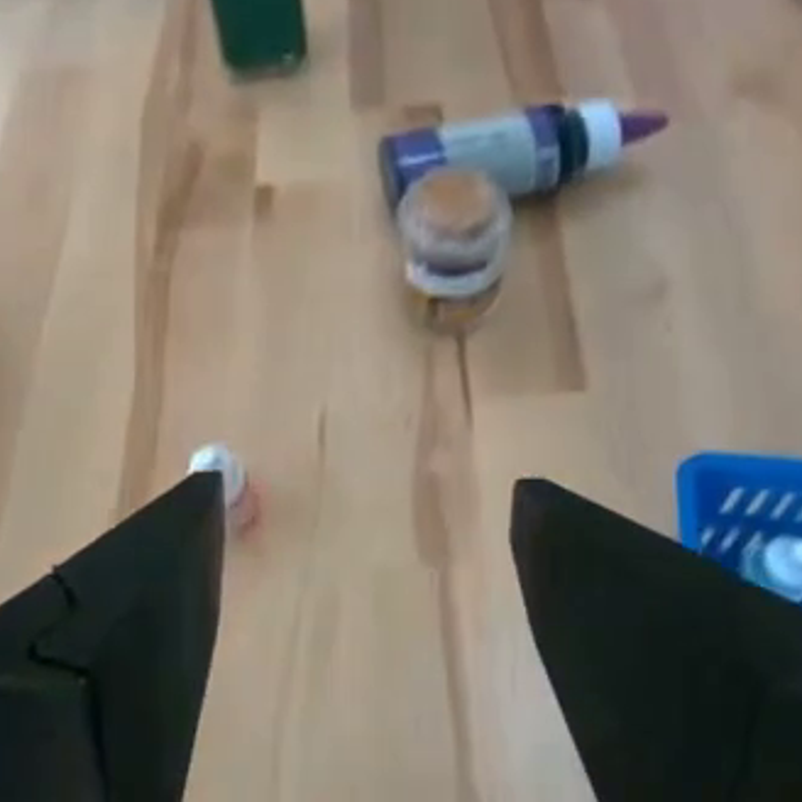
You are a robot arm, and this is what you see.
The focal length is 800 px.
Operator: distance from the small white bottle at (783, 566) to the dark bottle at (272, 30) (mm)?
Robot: 304 mm.
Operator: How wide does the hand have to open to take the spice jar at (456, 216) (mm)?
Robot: 36 mm.
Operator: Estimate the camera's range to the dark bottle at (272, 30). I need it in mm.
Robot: 375 mm.
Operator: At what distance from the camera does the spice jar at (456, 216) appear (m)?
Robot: 0.269 m.
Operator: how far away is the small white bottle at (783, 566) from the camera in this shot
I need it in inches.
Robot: 8.4 in.
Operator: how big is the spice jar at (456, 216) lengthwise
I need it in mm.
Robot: 62 mm.
